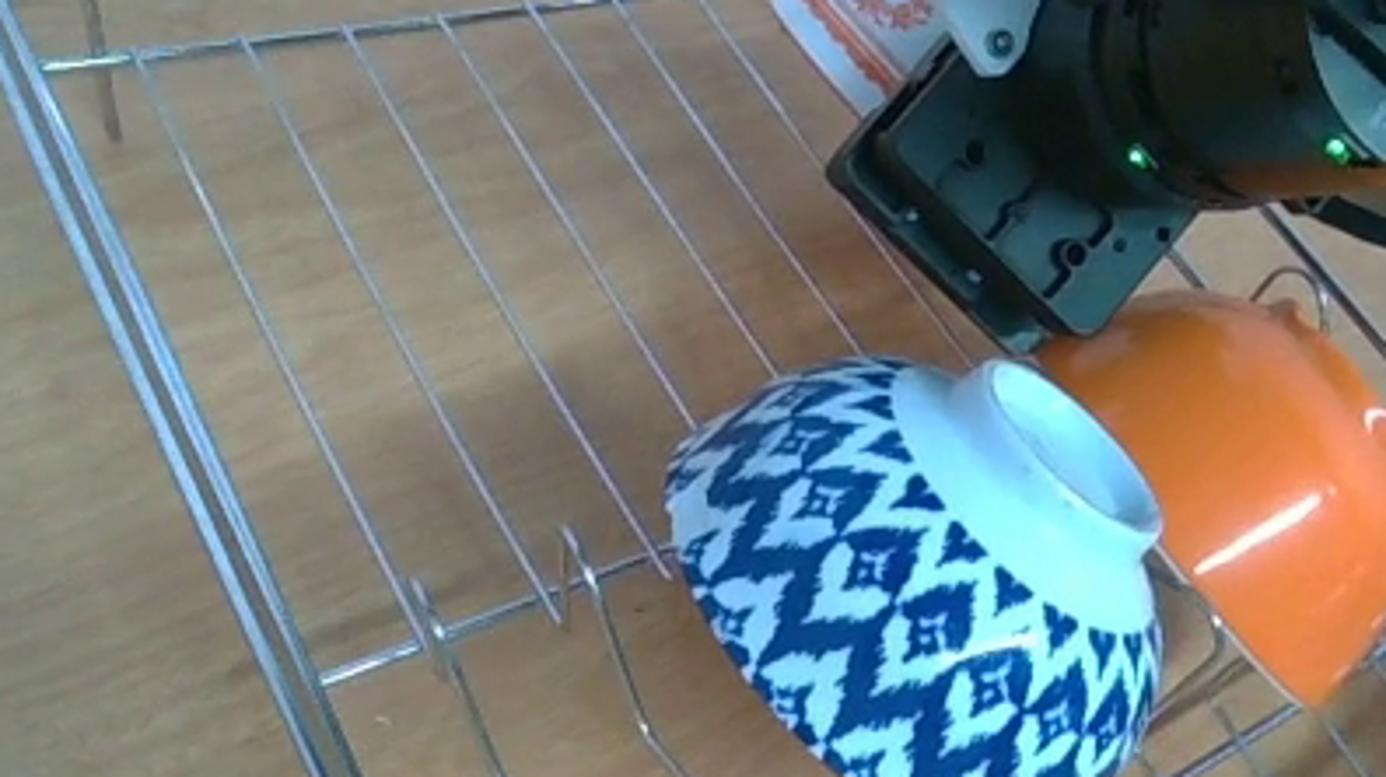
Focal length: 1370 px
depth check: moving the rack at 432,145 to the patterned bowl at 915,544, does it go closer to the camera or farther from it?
Closer

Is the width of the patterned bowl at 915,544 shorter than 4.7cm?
No

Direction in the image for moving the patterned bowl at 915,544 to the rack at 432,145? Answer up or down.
Up

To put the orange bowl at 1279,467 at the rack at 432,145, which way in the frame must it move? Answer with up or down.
Up

